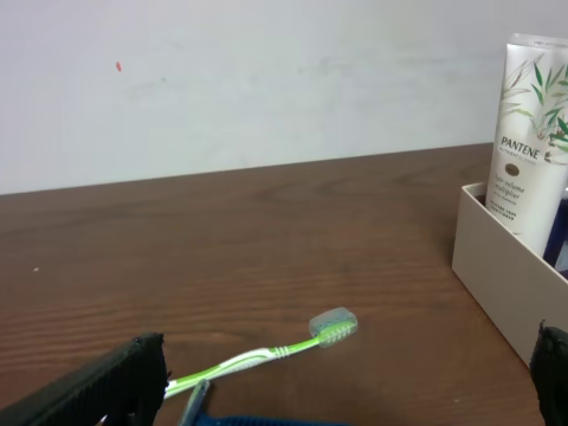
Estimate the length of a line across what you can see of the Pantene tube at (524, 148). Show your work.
Actual size: about 12.9 cm
Opposite edges: (500, 220), (563, 39)
Size in the image = sqrt((563 - 500)^2 + (220 - 39)^2) = 192 px
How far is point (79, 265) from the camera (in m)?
0.418
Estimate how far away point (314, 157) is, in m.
0.625
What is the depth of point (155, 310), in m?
0.354
